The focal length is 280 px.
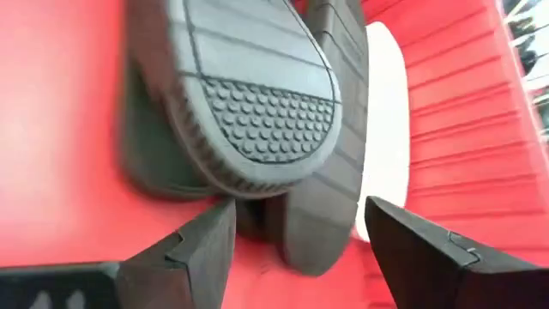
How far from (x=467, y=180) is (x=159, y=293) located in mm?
306

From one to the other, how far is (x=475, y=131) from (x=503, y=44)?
9.6cm

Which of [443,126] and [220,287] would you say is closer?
[220,287]

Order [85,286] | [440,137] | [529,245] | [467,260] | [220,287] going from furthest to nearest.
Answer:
1. [440,137]
2. [529,245]
3. [220,287]
4. [467,260]
5. [85,286]

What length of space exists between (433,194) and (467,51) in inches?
6.36

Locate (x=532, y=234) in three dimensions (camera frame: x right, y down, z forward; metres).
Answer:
(0.214, 0.065, 0.230)

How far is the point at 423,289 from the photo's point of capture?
0.233ft

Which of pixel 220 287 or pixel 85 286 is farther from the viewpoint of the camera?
pixel 220 287

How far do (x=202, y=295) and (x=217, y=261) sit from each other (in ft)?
0.04

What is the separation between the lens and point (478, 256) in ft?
0.20

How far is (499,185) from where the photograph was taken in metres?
0.25

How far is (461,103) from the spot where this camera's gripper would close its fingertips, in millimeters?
273

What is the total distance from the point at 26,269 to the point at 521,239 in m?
0.32

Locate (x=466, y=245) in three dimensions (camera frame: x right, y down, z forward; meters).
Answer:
(0.045, 0.021, 0.066)

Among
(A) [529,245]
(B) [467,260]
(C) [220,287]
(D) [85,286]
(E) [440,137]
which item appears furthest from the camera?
(E) [440,137]

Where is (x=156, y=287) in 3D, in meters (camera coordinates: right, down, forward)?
(-0.021, 0.022, 0.047)

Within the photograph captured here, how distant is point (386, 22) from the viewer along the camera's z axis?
37.0 cm

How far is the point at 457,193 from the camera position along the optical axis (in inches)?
10.83

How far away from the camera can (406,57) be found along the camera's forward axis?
344mm

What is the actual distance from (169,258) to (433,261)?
0.06 meters

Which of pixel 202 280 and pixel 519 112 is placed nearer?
pixel 202 280

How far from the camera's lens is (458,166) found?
28.0 centimetres

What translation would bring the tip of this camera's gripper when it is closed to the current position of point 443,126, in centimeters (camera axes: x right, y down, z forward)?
(17.1, -5.3, 19.0)

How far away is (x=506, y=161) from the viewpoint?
0.26 m

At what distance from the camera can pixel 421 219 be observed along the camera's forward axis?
0.265ft

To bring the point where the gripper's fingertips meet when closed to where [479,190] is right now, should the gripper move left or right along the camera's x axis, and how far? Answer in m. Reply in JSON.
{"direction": "right", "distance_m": 0.184}

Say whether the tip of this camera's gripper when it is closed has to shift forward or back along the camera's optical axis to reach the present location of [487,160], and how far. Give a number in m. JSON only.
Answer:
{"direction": "forward", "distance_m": 0.156}
